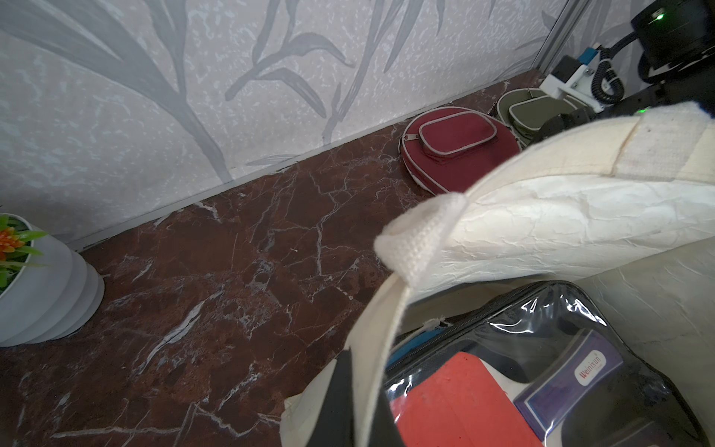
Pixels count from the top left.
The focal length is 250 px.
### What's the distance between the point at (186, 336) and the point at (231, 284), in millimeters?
From the point at (186, 336) to the point at (231, 284) it is 78 millimeters.

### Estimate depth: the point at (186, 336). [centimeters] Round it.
The z-distance from the camera to the point at (186, 336) is 33 centimeters.

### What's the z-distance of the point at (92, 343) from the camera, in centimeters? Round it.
In this image, the depth of the point at (92, 343) is roughly 32 centimeters.

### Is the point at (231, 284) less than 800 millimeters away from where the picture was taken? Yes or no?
Yes

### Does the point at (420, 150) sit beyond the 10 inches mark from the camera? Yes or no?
Yes

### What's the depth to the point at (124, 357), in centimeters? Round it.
The z-distance from the camera to the point at (124, 357) is 32 centimeters.

